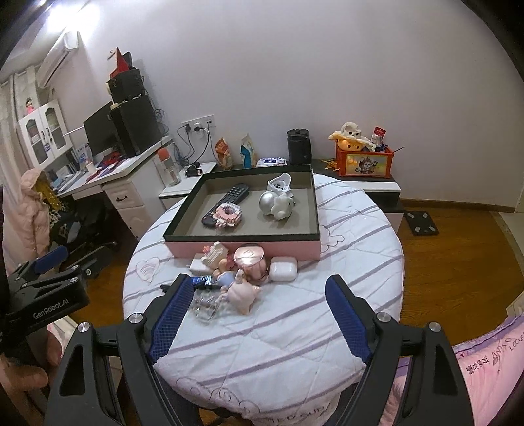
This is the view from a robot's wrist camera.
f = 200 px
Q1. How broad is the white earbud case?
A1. 43mm

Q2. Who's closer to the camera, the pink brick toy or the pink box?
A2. the pink box

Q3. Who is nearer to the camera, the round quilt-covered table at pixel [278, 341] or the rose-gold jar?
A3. the round quilt-covered table

